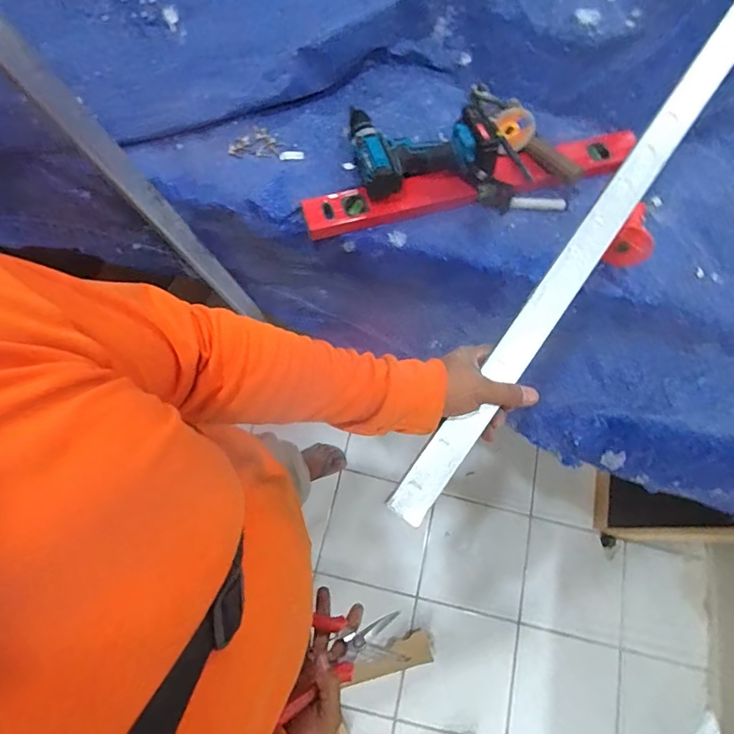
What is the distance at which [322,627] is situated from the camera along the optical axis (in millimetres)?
552

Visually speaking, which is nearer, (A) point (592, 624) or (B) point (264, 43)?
(B) point (264, 43)

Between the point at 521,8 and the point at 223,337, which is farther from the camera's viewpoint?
the point at 521,8

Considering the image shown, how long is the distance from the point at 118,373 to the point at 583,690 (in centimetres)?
151.2

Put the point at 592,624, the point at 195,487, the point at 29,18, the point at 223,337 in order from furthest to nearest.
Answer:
the point at 592,624 → the point at 29,18 → the point at 223,337 → the point at 195,487

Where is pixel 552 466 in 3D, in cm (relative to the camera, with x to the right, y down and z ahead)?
(56.1, 30.2, 140.3)

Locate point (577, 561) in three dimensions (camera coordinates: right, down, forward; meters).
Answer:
(0.627, 0.581, 1.380)

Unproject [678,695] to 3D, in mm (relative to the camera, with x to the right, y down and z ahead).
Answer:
(855, 901, 1272)

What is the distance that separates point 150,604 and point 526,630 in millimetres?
1404

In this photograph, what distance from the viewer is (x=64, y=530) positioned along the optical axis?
0.185 meters

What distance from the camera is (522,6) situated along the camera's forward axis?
2.532 ft

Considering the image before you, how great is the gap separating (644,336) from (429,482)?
1.769 ft

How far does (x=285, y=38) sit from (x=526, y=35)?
40.7cm

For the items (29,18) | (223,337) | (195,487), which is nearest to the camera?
(195,487)

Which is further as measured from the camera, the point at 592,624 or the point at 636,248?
the point at 592,624

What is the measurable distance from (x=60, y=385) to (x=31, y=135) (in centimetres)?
72.1

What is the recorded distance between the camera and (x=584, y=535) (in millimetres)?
1400

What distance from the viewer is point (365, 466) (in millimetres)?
1421

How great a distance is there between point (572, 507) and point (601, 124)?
105.9cm

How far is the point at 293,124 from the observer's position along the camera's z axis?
78.9cm

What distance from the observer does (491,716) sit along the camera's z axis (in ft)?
4.037

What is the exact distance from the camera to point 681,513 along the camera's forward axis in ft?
3.886

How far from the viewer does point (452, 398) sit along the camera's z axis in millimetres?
445
